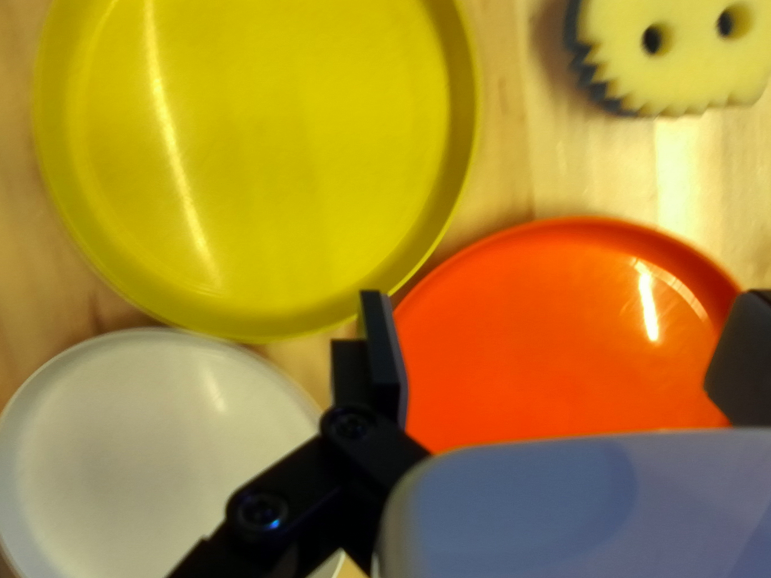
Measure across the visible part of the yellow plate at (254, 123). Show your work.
Actual span ≈ 24.7 cm
Edges: (44, 170), (466, 170)
Span in the image = 466 - 44 = 422 px
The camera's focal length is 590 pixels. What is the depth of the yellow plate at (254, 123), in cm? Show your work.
Depth = focal length · actual span / span in the image = 590 · 24.7 / 422 = 34.5 cm
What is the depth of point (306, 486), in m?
0.096
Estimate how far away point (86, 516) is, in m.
0.433
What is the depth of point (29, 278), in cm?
38.7
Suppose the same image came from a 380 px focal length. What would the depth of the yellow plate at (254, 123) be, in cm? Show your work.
Depth = focal length · actual span / span in the image = 380 · 24.7 / 422 = 22.2 cm
